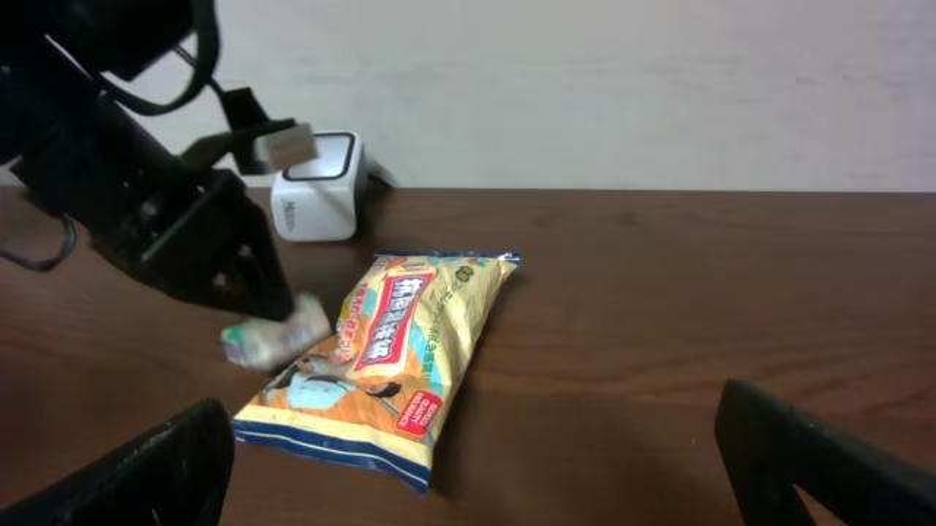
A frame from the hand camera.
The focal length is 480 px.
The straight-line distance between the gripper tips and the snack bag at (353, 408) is 0.175 m.
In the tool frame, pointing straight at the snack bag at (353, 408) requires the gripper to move down.
